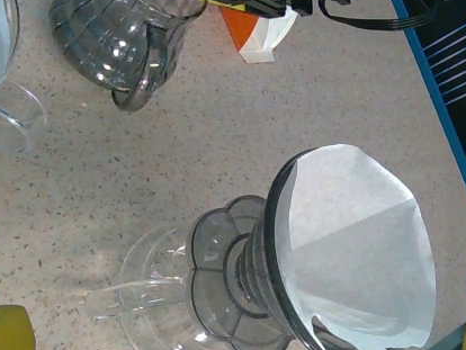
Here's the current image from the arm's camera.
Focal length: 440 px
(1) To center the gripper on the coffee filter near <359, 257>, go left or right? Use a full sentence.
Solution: To line up with the coffee filter near <359, 257>, the gripper must shift right.
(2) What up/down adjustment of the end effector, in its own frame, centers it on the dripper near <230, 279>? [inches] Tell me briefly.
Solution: You'd move 3.7 inches down.
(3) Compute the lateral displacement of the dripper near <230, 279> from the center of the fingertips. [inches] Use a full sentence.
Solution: Seen from the wrist camera, the dripper near <230, 279> is offset from the fingertips by 0.4 inches left.
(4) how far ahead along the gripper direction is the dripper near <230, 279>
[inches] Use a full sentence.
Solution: Only counting the approach direction, the dripper near <230, 279> is forward of the fingertip plane by 4.9 inches.
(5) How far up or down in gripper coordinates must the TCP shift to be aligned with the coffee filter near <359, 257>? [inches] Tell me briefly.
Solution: Shift 2.9 inches down.
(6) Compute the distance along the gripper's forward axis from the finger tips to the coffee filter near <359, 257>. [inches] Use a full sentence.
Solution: Counting only the direction the gripper points, the coffee filter near <359, 257> is ahead of the jaw tips by 4.8 inches.
